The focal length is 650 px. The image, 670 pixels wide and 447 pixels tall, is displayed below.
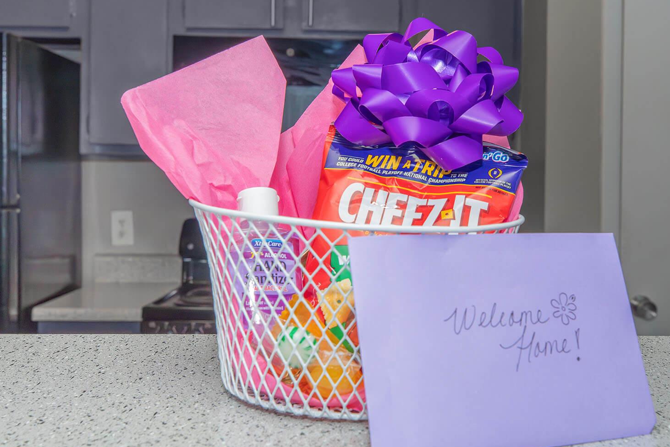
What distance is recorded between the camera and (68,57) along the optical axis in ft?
7.92

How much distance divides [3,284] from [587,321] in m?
1.95

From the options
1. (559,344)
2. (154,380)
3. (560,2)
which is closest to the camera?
(559,344)

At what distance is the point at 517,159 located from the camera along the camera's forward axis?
0.40 meters

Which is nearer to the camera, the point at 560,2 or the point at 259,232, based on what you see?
the point at 259,232

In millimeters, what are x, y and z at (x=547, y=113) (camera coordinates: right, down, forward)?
(667, -347, 1970)

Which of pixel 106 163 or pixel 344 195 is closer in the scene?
pixel 344 195

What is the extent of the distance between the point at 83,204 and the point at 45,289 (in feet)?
1.41

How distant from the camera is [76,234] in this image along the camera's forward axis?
246cm

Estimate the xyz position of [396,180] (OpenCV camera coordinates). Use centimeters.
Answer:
(4, -3, 39)

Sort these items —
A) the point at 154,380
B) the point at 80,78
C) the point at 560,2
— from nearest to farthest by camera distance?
the point at 154,380 < the point at 560,2 < the point at 80,78

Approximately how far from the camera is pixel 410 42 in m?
0.48

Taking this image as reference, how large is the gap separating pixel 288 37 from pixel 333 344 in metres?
1.97

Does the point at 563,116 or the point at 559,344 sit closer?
the point at 559,344

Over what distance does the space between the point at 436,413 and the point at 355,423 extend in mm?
75

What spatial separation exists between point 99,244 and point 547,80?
1.73m

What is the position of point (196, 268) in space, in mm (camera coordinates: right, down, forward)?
(-465, 150, 2250)

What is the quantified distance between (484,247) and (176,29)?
2.09 m

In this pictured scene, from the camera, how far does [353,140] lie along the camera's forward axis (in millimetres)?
395

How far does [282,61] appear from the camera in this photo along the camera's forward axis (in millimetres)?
2153

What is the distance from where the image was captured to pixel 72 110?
2309mm

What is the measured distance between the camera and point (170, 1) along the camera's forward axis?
2214mm

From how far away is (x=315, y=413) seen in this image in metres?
0.39
